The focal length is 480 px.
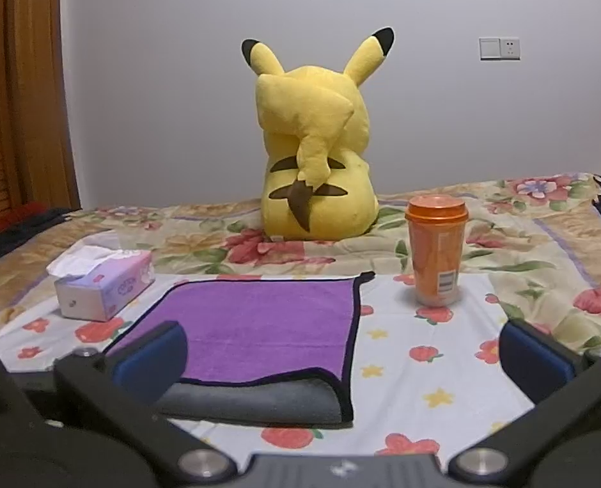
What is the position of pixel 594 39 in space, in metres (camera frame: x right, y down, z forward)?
(1.219, -0.848, 1.567)

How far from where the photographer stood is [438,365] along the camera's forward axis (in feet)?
1.545

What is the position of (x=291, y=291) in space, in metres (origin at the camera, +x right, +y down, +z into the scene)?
(-0.014, 0.069, 0.687)

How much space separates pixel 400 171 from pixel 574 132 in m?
0.781

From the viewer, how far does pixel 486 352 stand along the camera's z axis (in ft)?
1.560

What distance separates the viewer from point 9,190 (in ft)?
3.543

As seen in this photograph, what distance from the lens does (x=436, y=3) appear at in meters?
1.671

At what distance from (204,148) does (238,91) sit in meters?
0.292

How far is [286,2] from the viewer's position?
1.769 m

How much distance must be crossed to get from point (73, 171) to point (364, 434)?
2.149m

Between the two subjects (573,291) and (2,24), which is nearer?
(573,291)

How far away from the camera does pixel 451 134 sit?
5.996 ft

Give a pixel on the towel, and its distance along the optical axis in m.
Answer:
(267, 331), 0.573 m

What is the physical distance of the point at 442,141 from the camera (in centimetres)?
184.4

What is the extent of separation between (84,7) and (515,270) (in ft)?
7.147

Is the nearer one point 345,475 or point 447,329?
point 345,475

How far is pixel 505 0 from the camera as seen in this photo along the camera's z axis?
1.607 meters

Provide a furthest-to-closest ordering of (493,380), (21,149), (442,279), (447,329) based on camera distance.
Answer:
(21,149) > (442,279) > (447,329) > (493,380)
